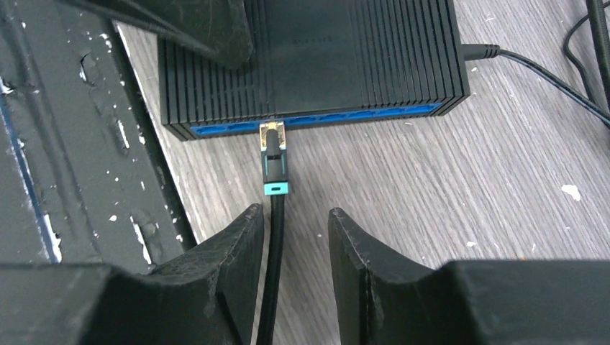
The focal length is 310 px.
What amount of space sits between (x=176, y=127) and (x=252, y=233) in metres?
0.063

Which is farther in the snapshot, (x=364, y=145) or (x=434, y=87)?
(x=364, y=145)

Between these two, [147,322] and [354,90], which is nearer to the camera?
[147,322]

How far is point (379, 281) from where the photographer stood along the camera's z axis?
0.057 m

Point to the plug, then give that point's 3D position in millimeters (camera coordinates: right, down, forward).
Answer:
(274, 154), at (-12, -10, 141)

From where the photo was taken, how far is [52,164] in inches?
6.10

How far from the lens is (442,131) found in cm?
16.5

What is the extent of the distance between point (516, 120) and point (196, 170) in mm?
173

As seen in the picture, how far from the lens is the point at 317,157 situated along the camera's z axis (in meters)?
0.161

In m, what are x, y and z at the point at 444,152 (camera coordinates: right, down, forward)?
(0.076, -0.012, 0.163)

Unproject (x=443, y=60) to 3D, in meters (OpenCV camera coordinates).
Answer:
(0.065, -0.053, 0.142)

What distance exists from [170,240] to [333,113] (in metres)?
0.100

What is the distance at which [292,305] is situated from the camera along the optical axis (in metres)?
0.151

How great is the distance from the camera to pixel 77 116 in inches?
6.26

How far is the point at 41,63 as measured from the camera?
0.162 metres

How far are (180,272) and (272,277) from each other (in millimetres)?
83

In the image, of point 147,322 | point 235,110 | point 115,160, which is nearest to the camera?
point 147,322

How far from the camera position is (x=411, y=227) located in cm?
15.8
